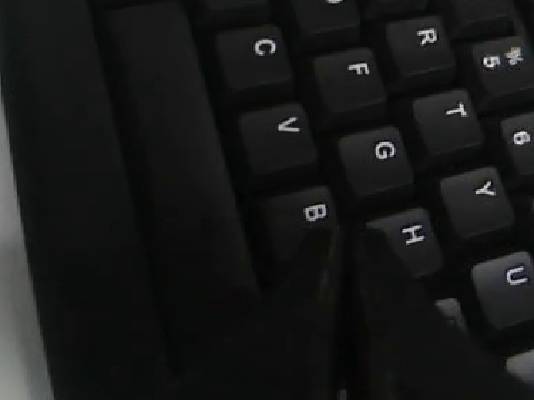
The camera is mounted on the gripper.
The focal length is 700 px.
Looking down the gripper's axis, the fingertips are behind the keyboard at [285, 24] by 0.054 meters.
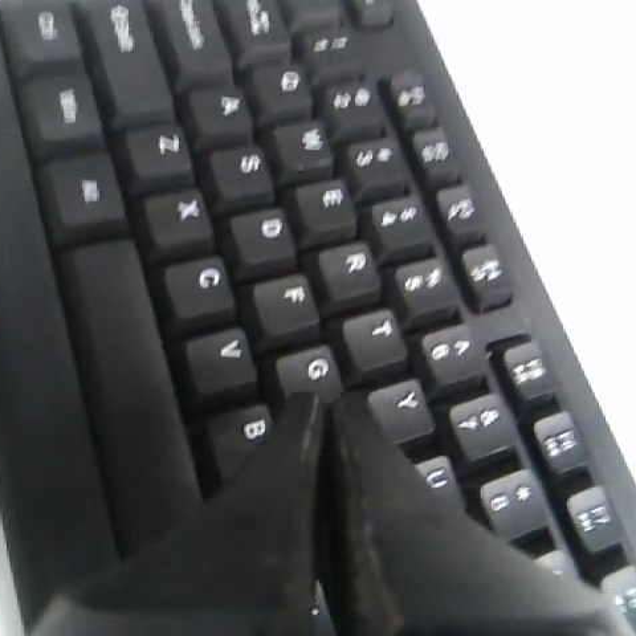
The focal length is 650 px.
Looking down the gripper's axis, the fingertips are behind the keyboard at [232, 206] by 0.065 meters.
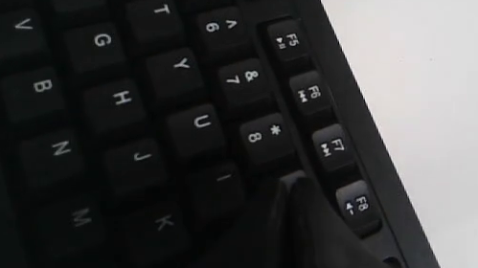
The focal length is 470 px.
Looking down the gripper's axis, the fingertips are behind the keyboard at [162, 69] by 0.036 meters.
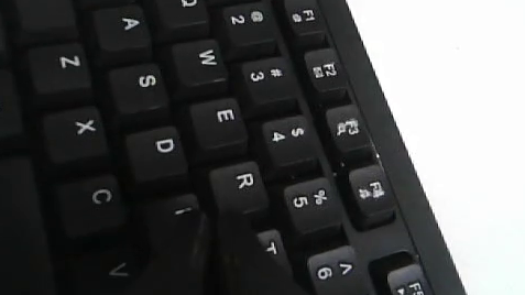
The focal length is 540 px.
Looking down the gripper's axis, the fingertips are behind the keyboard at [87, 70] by 0.042 meters.
